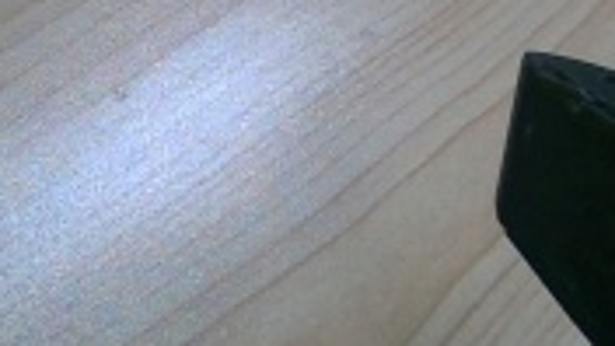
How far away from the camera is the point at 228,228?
0.132 m

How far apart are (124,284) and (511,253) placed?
0.238ft

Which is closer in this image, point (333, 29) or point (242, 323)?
point (242, 323)

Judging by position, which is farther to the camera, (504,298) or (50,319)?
(504,298)

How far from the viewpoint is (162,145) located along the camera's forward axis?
0.135 m

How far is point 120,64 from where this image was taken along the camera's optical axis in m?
0.139

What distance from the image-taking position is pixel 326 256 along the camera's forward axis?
5.38 inches

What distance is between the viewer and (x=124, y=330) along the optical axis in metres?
0.118

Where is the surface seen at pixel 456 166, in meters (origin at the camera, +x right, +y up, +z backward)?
(0.028, 0.002, -0.156)

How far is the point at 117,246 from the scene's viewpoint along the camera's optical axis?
0.406 feet

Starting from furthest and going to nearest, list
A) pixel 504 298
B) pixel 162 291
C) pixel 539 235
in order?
pixel 504 298
pixel 162 291
pixel 539 235

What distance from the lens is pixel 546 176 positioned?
0.100 meters

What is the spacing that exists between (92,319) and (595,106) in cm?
7.6

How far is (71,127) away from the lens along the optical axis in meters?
0.130

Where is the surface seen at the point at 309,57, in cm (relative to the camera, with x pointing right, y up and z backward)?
(0.0, 2.4, -15.5)

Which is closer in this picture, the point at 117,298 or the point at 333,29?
the point at 117,298

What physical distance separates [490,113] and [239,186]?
2.32 inches

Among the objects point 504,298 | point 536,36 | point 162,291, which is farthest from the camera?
point 536,36

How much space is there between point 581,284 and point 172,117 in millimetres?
74

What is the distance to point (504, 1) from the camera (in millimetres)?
183

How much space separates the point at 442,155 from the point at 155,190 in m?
0.058

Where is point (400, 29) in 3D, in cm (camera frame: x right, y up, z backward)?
(1.9, 3.1, -16.8)
